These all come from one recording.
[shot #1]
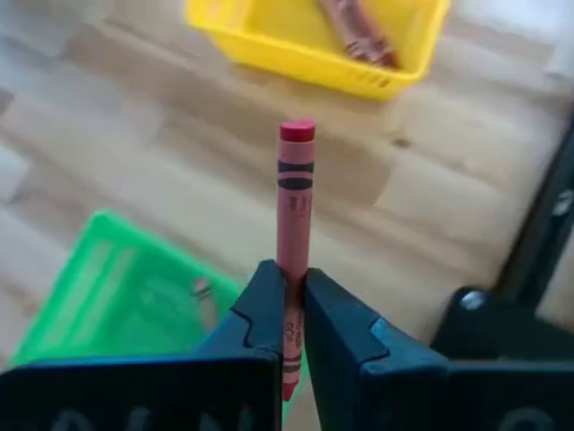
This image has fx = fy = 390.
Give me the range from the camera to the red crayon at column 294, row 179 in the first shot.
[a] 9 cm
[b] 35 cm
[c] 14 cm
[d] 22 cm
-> [a]
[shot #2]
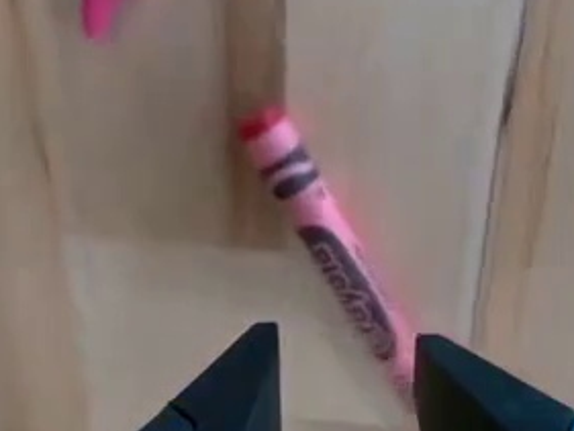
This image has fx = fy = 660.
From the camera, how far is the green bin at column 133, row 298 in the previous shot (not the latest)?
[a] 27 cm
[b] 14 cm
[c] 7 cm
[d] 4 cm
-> [a]
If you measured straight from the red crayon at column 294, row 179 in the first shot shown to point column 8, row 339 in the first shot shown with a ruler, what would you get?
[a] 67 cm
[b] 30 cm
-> [b]
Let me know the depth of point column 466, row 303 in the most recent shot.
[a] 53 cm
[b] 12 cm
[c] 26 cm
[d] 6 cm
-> [b]
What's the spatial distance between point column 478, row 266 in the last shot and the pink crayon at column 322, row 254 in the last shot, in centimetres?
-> 3 cm.
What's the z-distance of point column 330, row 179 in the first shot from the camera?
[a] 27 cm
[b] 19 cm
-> [a]
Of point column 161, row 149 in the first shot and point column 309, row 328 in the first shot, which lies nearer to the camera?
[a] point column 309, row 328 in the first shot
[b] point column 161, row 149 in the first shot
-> [a]
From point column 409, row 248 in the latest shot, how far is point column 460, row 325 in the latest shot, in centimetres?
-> 2 cm.
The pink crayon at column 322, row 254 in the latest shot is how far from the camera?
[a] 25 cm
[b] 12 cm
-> [b]
